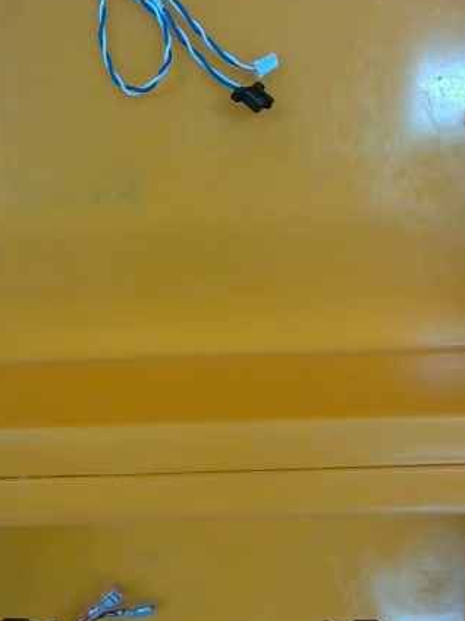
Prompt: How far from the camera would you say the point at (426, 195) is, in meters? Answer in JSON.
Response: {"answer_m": 0.221}

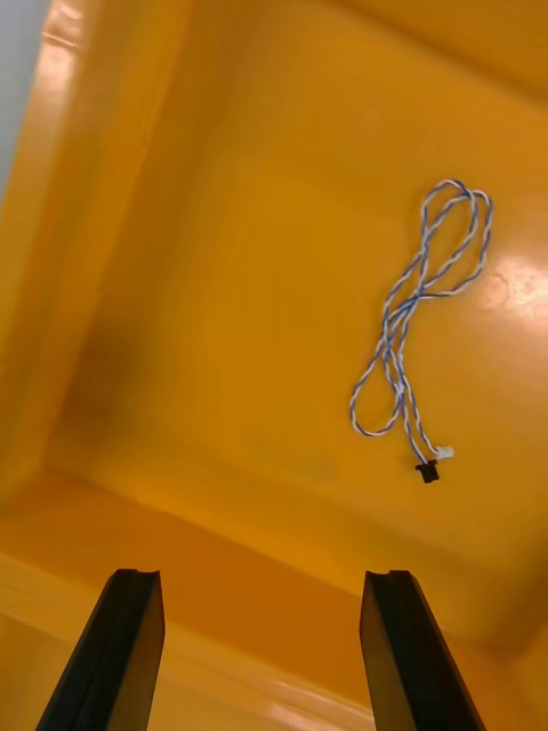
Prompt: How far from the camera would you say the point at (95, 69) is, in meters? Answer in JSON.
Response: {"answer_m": 0.155}

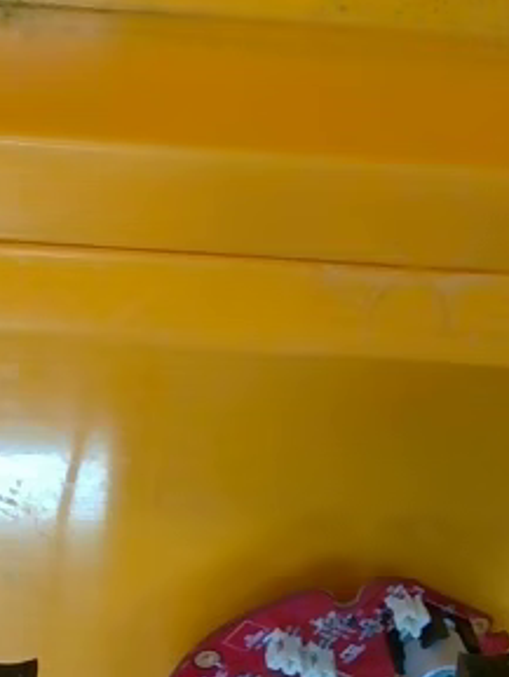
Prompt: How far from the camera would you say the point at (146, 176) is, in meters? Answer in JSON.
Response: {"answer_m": 0.118}

